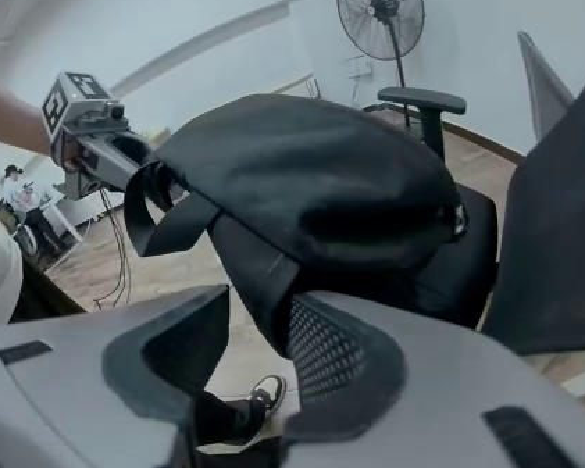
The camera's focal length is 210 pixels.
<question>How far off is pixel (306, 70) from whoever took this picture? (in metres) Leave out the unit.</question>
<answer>1.82</answer>
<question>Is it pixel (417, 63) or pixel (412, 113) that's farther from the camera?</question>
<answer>pixel (412, 113)</answer>
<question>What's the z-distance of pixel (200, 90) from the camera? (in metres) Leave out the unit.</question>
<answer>1.77</answer>
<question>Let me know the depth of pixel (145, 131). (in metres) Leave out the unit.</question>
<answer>1.92</answer>
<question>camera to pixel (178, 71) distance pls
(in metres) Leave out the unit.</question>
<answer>1.57</answer>
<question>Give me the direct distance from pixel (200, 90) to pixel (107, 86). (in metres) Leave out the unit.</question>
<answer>1.16</answer>
